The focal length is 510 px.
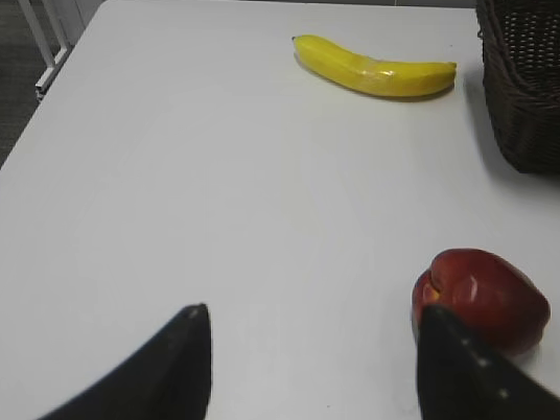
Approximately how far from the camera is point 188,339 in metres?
0.100

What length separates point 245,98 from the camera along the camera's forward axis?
553 mm

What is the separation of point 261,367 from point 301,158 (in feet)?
0.686

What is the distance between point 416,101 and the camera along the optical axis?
54.1cm

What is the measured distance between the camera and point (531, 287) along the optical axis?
334 mm

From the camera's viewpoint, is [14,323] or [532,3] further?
[532,3]

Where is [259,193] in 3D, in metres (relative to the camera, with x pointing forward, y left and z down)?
(0.465, 0.018, -0.015)

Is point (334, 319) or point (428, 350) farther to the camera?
point (334, 319)

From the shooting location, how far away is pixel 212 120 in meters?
0.531

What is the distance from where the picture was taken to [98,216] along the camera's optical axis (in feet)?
1.489

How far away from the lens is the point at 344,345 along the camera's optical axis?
0.369m

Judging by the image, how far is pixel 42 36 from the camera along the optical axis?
152.1 cm

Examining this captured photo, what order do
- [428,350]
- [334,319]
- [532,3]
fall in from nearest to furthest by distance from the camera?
[428,350] → [334,319] → [532,3]

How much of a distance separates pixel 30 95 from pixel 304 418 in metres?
1.651

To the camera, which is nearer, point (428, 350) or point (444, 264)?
point (428, 350)

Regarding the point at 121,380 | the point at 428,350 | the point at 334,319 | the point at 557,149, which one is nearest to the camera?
the point at 121,380

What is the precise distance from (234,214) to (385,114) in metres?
0.199

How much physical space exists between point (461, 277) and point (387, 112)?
0.250 m

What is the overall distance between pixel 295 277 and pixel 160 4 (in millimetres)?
453

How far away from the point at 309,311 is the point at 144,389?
1.022 feet

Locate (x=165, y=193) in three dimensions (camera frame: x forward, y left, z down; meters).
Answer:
(0.468, 0.103, -0.015)

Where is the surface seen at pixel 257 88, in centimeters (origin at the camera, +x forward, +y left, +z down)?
(56.3, 2.4, -13.3)

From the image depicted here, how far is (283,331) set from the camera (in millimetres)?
378
